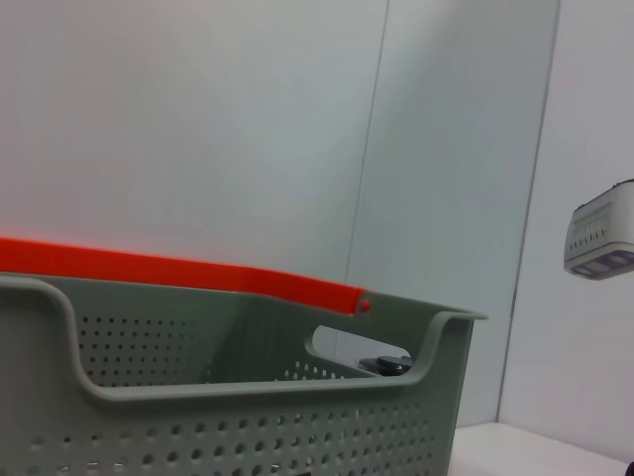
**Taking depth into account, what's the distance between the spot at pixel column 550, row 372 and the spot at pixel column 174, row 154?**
roughly 65.5 centimetres

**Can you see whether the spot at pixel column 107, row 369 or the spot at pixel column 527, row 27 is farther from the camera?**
It would be the spot at pixel column 527, row 27.

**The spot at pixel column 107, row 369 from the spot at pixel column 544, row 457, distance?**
Approximately 57.8 centimetres.

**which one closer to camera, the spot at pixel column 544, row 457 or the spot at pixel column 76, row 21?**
The spot at pixel column 76, row 21 is closer to the camera.

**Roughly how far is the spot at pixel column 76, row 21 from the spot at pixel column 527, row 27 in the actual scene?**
They're about 64.6 centimetres apart.

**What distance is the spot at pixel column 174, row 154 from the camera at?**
Roughly 51.1 centimetres from the viewpoint.

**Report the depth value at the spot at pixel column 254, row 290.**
Somewhere near 54.6 centimetres.

